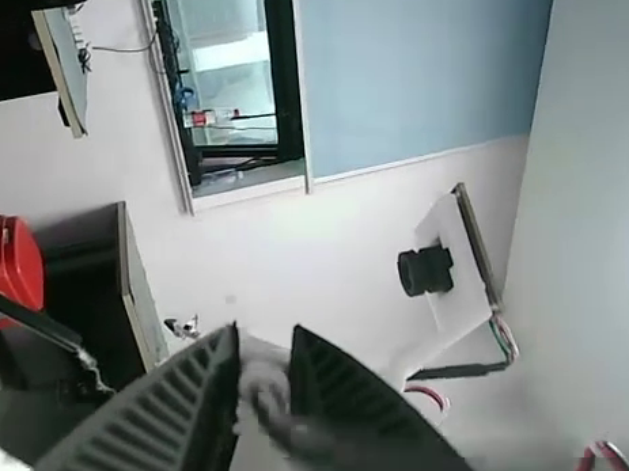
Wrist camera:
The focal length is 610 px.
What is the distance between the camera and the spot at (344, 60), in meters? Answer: ~1.746 m
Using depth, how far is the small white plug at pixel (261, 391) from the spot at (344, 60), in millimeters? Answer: ~1714 mm
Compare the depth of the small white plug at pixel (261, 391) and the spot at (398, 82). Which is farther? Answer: the spot at (398, 82)
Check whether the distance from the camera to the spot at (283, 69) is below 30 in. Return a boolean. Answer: false
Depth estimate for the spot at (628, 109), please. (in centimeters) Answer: ~159.4 cm
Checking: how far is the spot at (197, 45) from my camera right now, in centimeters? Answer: ~164.7 cm
